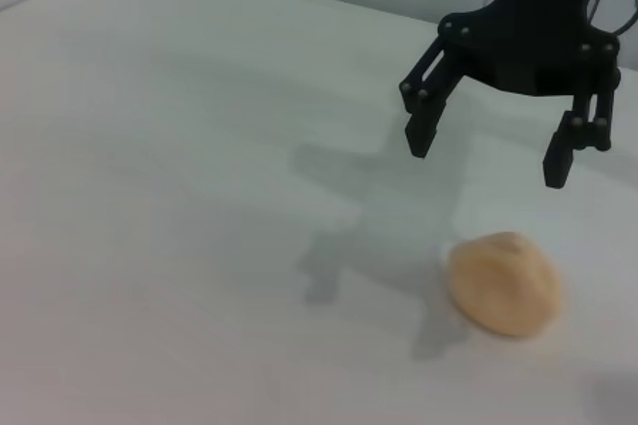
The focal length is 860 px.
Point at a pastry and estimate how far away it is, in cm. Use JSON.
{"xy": [505, 284], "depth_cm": 45.5}
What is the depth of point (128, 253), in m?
0.466
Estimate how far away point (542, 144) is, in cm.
69.6
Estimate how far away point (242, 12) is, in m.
0.851
